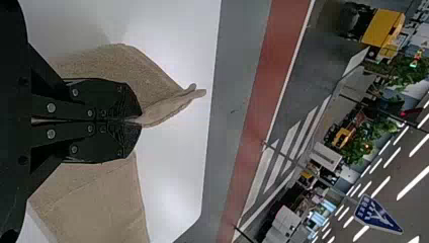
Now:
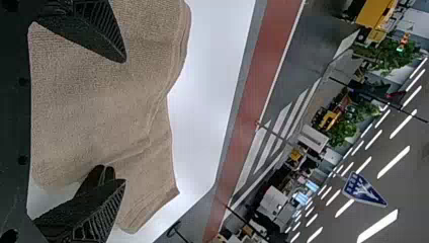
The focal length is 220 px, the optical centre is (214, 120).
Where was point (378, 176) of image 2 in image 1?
[398, 198]
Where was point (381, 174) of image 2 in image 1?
[401, 195]
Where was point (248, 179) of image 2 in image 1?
[258, 198]
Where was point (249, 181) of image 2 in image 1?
[259, 200]
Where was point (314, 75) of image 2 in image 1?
[323, 92]
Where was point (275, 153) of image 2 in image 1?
[286, 171]
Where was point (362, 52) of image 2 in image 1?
[374, 68]
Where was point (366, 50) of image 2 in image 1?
[378, 66]
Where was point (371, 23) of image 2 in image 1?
[378, 42]
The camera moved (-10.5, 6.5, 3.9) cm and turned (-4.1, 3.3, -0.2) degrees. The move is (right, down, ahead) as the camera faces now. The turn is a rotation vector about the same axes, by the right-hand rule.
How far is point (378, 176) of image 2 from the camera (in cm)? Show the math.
Match in image 1: (398, 198)
Lens distortion: small
Without the rotation = (398, 198) rotated by (4.1, -3.3, 0.2) degrees = (374, 178)
Shift in x = 374 - 378 = -4 px, too small to triangulate
Depth ≈ 583.4 cm
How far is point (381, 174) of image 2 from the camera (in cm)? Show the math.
Match in image 1: (401, 195)
Lens distortion: small
Without the rotation = (401, 195) rotated by (4.1, -3.3, 0.2) degrees = (376, 175)
Shift in x = 376 - 381 = -5 px, too small to triangulate
Depth ≈ 573.5 cm
